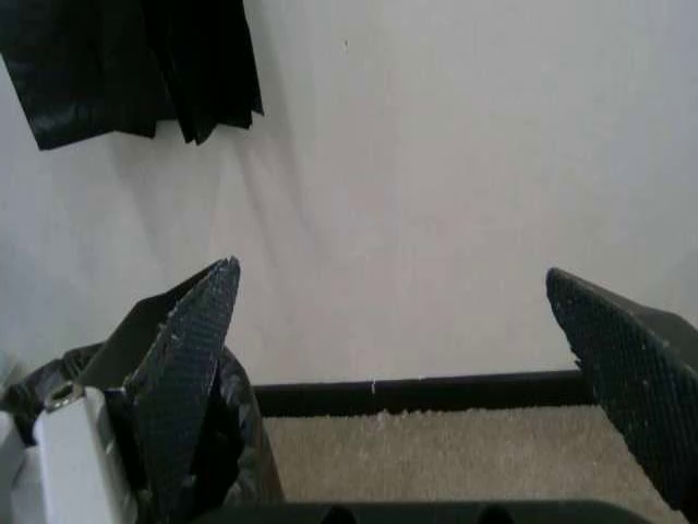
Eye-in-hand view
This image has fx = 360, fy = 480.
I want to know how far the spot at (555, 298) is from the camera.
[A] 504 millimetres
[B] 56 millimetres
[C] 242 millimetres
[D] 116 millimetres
[D]
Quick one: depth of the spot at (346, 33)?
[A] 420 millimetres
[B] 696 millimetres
[A]
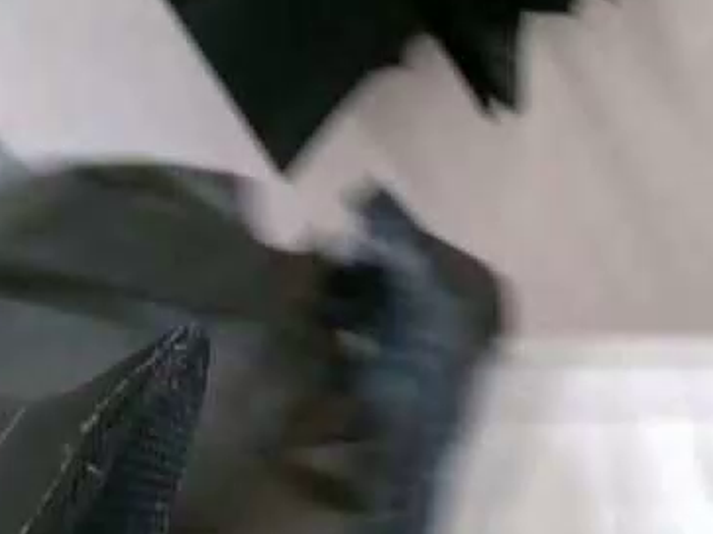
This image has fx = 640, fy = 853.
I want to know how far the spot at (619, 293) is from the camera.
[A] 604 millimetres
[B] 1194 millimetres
[A]
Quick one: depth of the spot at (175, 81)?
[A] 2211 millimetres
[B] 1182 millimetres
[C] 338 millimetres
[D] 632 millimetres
[D]
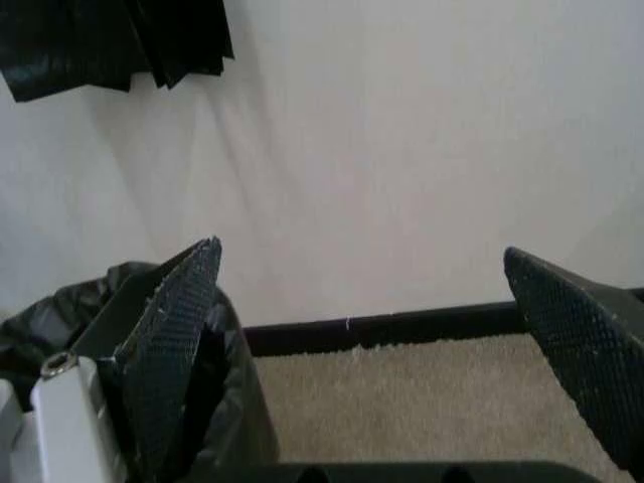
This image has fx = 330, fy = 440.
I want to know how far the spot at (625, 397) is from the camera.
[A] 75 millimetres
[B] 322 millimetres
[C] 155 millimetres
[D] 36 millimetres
[A]
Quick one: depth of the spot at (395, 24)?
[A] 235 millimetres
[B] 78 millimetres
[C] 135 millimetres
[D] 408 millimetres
[D]
